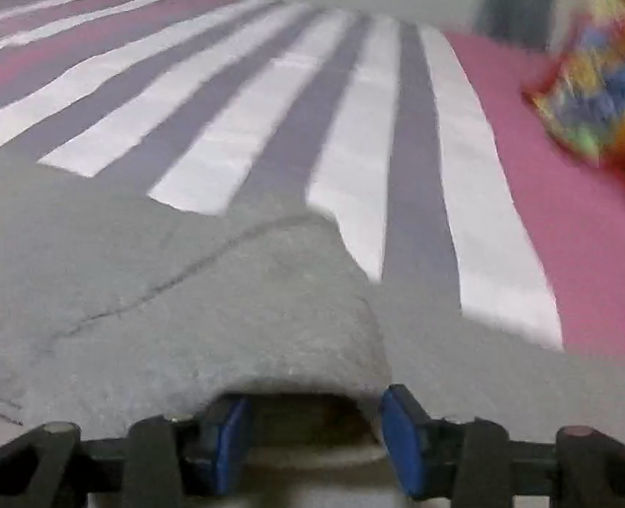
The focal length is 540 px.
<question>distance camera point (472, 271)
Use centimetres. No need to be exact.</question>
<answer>32cm</answer>
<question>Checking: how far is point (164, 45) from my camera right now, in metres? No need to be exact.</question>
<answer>0.68m</answer>
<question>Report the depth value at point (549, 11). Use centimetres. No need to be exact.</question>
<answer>173cm</answer>
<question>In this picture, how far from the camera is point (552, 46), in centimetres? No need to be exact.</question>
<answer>180cm</answer>
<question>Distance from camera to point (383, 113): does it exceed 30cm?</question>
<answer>yep</answer>
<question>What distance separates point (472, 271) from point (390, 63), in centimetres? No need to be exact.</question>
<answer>51cm</answer>
